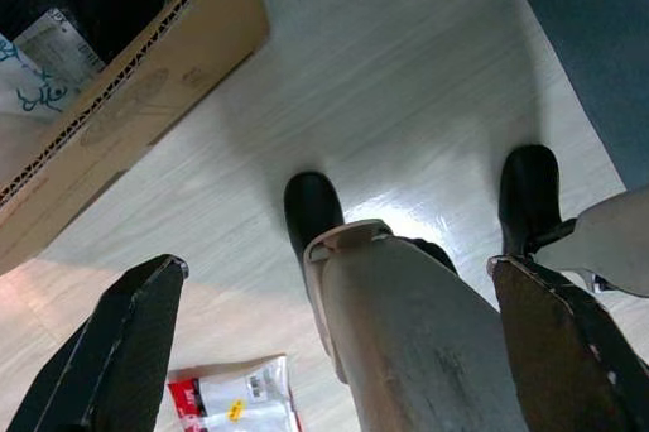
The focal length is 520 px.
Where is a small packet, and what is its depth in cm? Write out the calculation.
Location: (243, 406)
Edges: (183, 426), (292, 401)
Apparent size = sqrt((292 - 183)^2 + (426 - 401)^2) = 112 px
Real size ≈ 14.8 cm
Distance from the camera = focal length * real size / apparent size = 520 * 14.8 / 112 = 68.7 cm
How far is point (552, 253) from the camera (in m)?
0.52
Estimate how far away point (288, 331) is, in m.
0.67
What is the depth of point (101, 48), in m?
0.46
